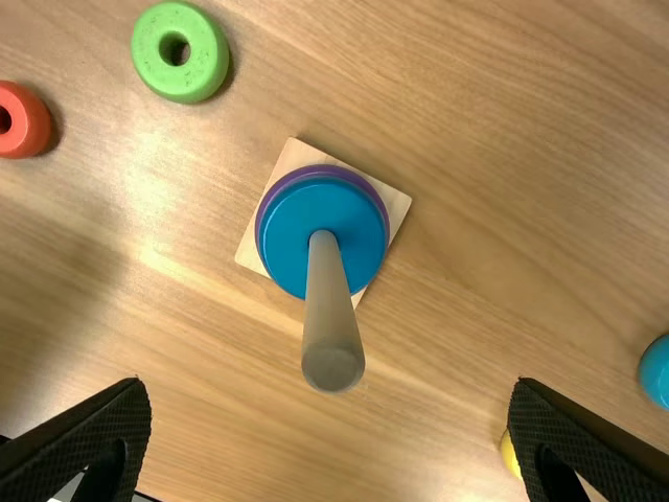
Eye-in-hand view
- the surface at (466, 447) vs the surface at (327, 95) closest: The surface at (327, 95).
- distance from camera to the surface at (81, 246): 10 inches.
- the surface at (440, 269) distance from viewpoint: 11 inches.
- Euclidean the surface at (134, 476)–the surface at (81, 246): 9 inches.
